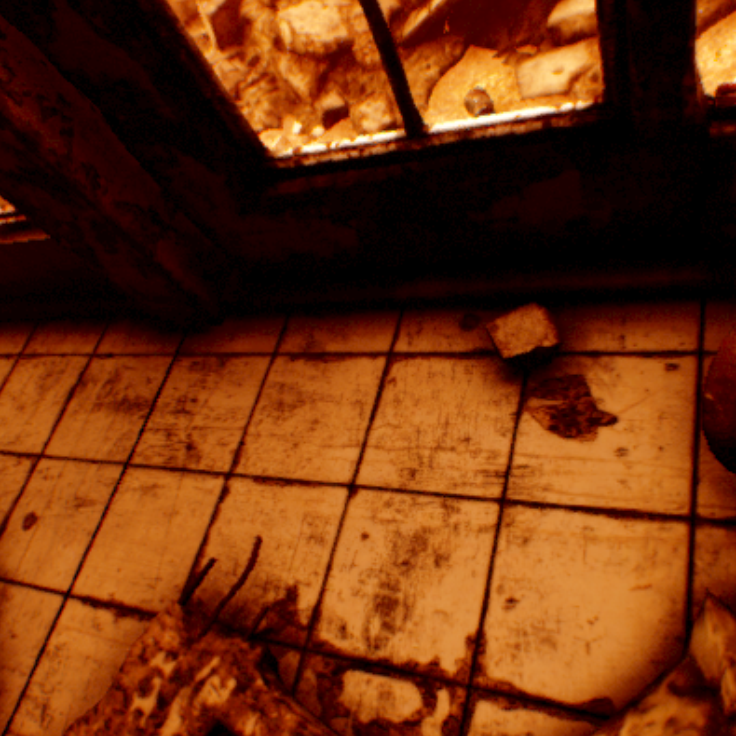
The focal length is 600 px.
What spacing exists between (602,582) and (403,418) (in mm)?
903

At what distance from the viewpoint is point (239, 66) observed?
1795 cm

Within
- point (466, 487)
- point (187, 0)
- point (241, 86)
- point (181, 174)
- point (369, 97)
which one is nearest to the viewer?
point (466, 487)

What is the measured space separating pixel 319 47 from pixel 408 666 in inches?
655

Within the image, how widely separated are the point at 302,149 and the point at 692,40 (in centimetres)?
126

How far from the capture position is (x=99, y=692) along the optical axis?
2.10 meters

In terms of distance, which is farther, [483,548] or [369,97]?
[369,97]

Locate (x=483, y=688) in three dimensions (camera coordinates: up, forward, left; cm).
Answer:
(-90, 156, -33)

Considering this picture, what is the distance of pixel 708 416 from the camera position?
1410 mm

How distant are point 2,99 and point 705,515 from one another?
2459 mm

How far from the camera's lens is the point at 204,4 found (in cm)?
1796

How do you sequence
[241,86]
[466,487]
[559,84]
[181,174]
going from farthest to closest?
[241,86] > [559,84] > [181,174] > [466,487]

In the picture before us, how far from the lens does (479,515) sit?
72.5 inches

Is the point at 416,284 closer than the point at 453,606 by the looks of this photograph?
No

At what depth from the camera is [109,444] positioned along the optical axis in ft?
9.13

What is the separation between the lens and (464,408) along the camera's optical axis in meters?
2.08

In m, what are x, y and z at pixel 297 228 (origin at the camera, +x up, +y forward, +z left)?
(0.53, 2.43, 0.26)

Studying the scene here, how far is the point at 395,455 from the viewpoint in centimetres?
210

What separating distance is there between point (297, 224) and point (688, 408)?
5.14 ft

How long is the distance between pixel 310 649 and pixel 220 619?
380 millimetres

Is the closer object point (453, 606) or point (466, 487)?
point (453, 606)

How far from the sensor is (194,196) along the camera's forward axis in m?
2.45

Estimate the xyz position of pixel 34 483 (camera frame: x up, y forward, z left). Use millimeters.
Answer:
(-544, 2854, 1491)
